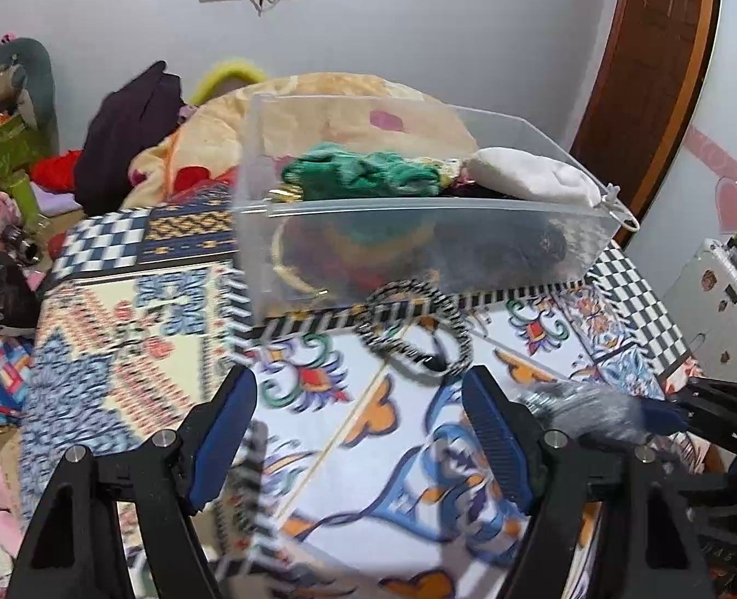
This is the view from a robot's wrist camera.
Please tell me the depth of the patterned cloth at <139, 324> as seen from the camera. Answer: 0.164 meters from the camera.
In this picture, how far from the camera is the surface at <303, 140>? Answer: It's roughly 0.251 meters from the lens.
How long would a straight line from the patterned cloth at <139, 324> to the green knit sock at <359, 175> be? Answer: 0.151 meters
the surface at <381, 414> further than 0.4 meters from cam Answer: no
Say which is nearer to the lens: the beige blanket at <336, 88> or the surface at <457, 218>. Answer: The surface at <457, 218> is nearer.
